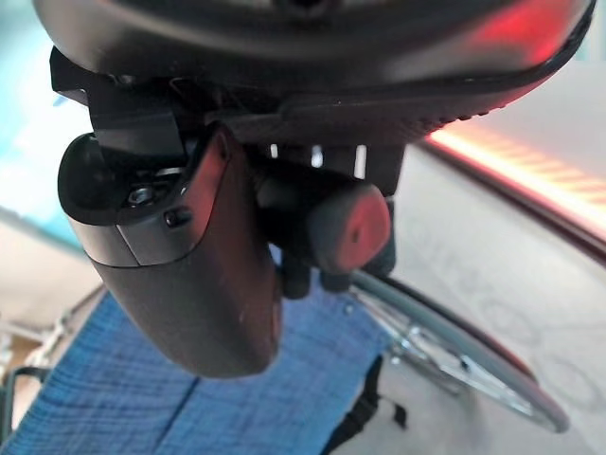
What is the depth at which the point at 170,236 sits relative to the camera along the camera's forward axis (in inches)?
2.08

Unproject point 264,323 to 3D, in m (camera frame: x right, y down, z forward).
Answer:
(-0.010, 0.025, 0.080)

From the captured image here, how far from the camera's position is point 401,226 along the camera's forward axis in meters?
1.019

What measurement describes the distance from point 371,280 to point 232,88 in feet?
0.425

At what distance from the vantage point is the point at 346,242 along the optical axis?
3.42 inches

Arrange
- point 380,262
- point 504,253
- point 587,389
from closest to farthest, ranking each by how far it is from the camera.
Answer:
point 380,262 → point 587,389 → point 504,253

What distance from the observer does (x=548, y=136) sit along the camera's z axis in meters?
0.695

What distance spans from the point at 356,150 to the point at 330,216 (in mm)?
39

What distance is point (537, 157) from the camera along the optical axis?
2.390ft

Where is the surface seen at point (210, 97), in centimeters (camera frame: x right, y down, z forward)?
(-1.9, -2.8, 5.9)

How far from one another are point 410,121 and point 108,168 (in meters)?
0.065

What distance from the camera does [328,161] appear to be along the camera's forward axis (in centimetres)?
10.7

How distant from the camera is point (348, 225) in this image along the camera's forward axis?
86 millimetres

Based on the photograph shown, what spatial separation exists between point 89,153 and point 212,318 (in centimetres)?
4.4

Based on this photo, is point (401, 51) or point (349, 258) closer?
point (401, 51)

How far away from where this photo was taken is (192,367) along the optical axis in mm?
76

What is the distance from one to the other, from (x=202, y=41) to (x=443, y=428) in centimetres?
82.1

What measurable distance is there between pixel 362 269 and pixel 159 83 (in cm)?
11.3

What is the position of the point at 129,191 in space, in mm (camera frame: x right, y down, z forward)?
(-35, -9, 58)

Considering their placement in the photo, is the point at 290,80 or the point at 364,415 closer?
the point at 290,80

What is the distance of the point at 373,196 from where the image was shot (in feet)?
0.295

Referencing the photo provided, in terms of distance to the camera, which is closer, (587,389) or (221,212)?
(221,212)

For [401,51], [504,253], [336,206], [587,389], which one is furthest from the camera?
[504,253]
